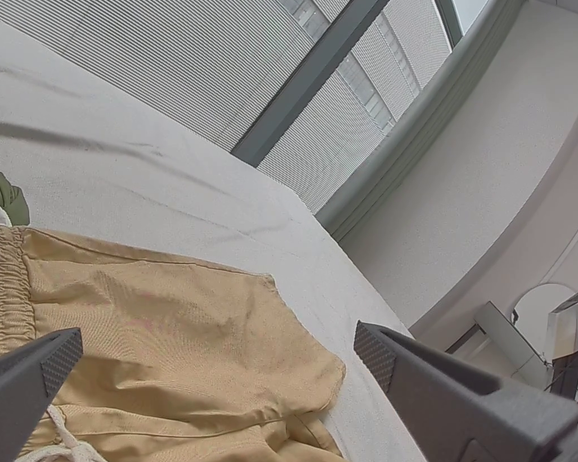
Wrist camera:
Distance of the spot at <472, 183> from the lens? About 1.85 m
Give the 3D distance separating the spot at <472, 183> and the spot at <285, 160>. About 1.29 m
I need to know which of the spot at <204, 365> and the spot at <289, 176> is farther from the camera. The spot at <289, 176>
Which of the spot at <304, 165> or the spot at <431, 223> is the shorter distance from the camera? The spot at <304, 165>
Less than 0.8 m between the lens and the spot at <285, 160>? Nope
